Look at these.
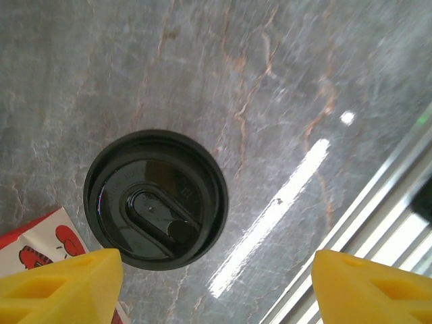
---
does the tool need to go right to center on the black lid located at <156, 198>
no

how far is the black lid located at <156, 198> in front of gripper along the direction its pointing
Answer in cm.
Approx. 5.7 cm.

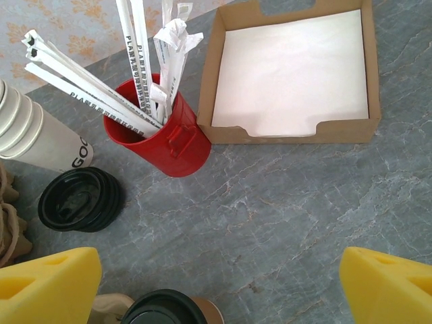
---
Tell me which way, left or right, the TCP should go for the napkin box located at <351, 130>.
For the napkin box located at <351, 130>, it's right.

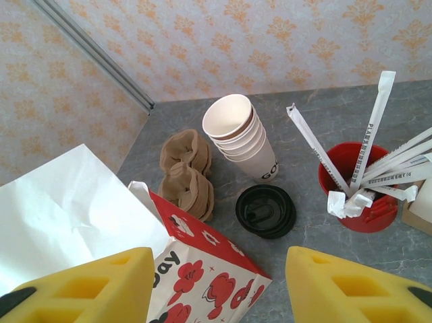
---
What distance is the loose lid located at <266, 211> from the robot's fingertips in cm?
37.3 cm in a straight line.

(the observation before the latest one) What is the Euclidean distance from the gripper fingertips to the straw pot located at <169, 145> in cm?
Around 21.6 cm, I'd say.

